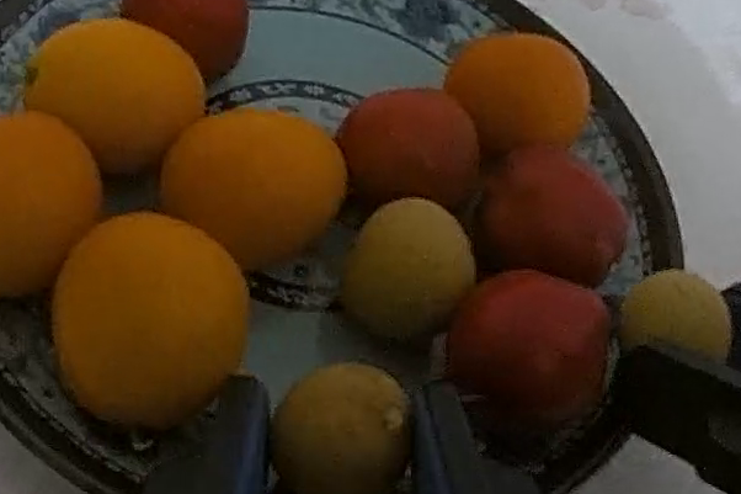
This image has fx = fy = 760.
Grasp planning: width of the orange near (148, 315) in centimeters?
3.2 cm
Camera-to-blue floral-rimmed ceramic plate near (352, 15) range in centimeters?
21.1 cm
